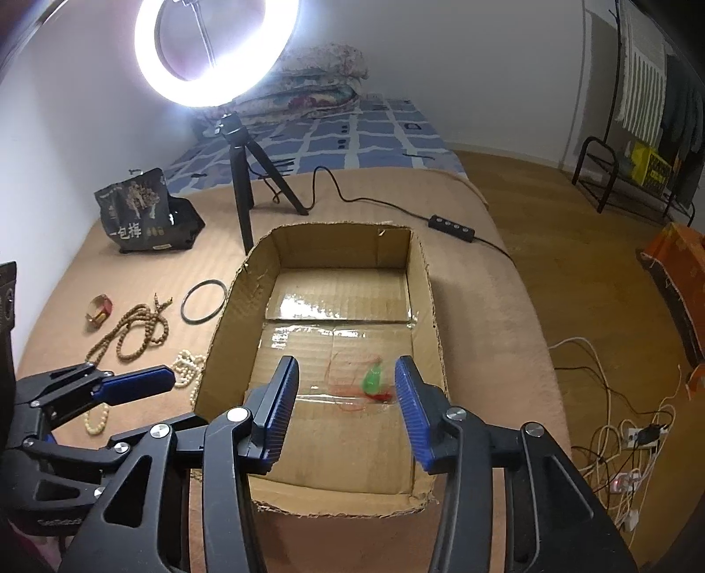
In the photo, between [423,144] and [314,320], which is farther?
[423,144]

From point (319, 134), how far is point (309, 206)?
1.581 ft

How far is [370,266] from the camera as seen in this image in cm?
31.7

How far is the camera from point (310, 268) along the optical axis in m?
0.328

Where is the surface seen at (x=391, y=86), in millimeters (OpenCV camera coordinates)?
(243, -1123, 1148)

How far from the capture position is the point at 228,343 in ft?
0.725

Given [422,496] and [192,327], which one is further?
[192,327]

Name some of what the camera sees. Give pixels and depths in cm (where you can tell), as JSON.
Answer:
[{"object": "thin red cord", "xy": [381, 396]}, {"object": "open box", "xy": [422, 282], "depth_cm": 24.0}, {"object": "tan blanket", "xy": [475, 282], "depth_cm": 30.8}, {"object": "glowing ring light", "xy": [210, 49]}, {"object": "dark snack bag", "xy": [141, 217], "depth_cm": 36.2}, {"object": "black tripod", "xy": [242, 189], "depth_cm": 34.0}]

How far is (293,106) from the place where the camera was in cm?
88.6

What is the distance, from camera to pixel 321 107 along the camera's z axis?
0.896 metres

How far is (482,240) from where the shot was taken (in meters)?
0.355

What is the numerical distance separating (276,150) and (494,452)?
821mm

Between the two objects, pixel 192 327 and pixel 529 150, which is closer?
pixel 192 327

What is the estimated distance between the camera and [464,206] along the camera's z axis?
1.374 ft

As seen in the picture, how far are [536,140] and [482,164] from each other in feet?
1.755

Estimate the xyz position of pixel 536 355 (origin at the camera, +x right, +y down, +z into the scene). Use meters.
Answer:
(0.209, 0.069, 0.240)

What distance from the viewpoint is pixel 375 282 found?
30.4cm

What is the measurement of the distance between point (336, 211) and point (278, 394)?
37.4 centimetres
